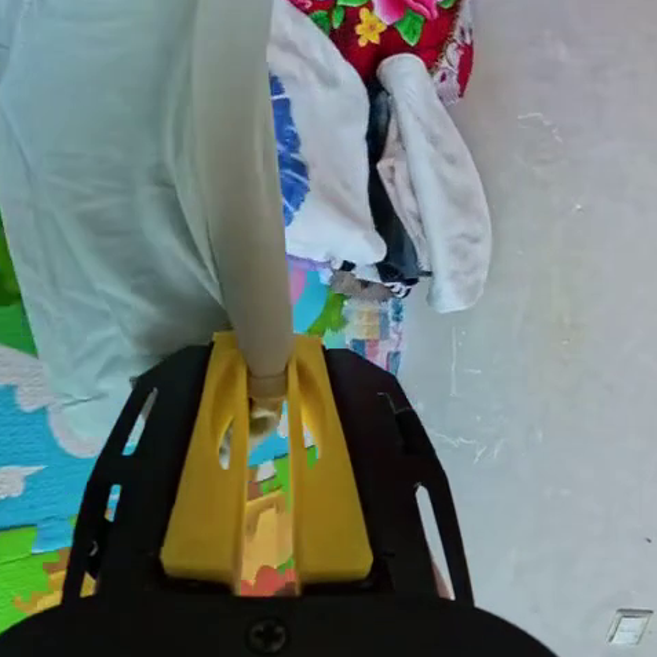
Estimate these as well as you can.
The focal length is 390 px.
[request] I'd like the distance from the camera to the spot at pixel (327,192).
[reply] It's 0.524 meters away.
[request] I'd like the distance from the camera to the spot at pixel (18,442).
[reply] It's 0.274 meters away.
[request] I'd like the distance from the camera to the spot at pixel (500,555).
[reply] It's 1.050 meters away.
[request] I'd like the distance from the camera to the spot at pixel (360,252).
[reply] It's 0.656 meters away.
